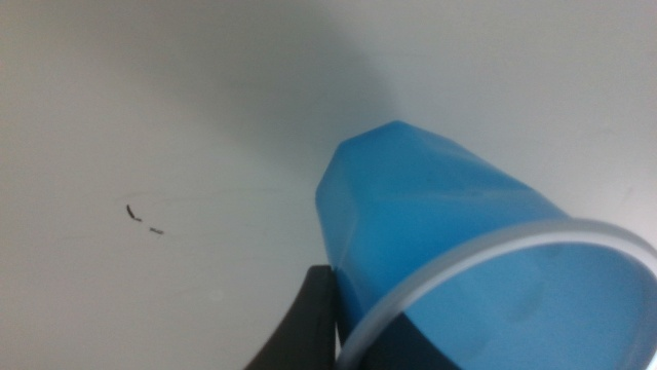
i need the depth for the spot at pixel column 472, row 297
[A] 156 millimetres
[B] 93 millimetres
A

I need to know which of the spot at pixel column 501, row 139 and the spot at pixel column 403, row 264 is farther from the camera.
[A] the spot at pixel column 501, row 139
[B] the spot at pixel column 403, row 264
A

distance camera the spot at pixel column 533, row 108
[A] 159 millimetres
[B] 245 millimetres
A

